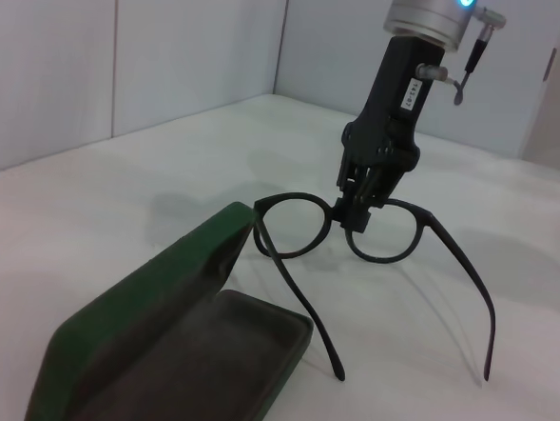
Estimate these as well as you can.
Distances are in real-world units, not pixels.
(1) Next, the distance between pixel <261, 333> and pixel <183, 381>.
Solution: The estimated distance from pixel <183, 381> to pixel <261, 333> is 5.9 centimetres.
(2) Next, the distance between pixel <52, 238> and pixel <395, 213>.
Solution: The estimated distance from pixel <395, 213> to pixel <52, 238> is 31.8 centimetres.
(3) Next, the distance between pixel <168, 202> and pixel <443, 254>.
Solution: The estimated distance from pixel <443, 254> to pixel <168, 202> is 24.4 centimetres.
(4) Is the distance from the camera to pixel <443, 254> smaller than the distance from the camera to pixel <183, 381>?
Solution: Nope.
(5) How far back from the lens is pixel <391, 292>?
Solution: In camera coordinates, pixel <391, 292> has a depth of 43.3 centimetres.
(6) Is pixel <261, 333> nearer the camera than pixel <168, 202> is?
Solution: Yep.
